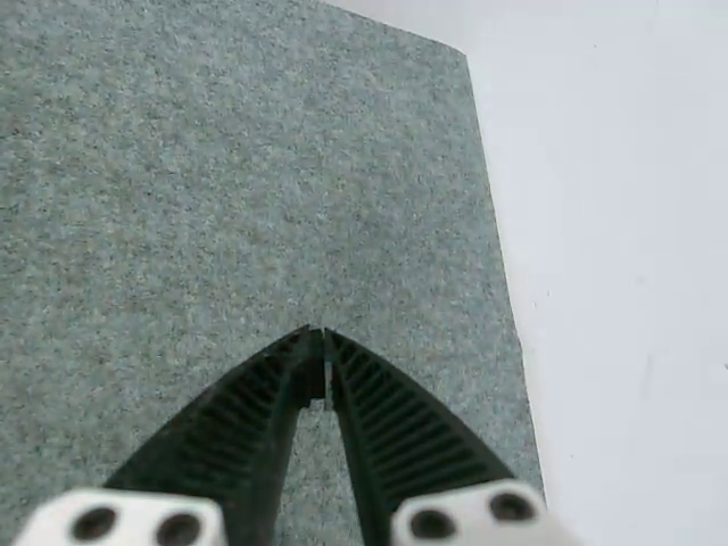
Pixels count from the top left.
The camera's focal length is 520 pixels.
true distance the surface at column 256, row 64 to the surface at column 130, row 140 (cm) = 11
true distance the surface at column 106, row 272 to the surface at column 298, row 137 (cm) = 16
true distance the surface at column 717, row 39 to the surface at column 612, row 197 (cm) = 12
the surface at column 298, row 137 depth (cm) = 38
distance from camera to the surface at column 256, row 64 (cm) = 38
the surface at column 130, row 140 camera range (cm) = 32
